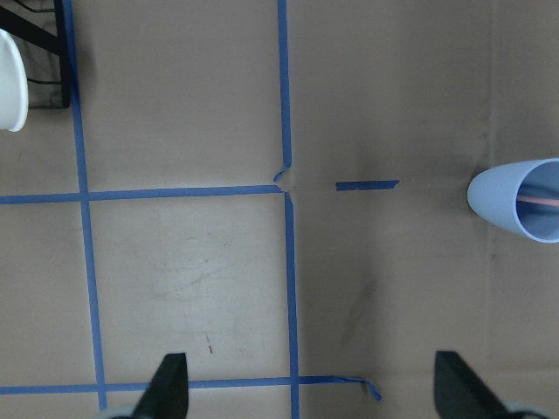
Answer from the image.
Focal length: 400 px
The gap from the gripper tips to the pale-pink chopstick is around 38 cm.
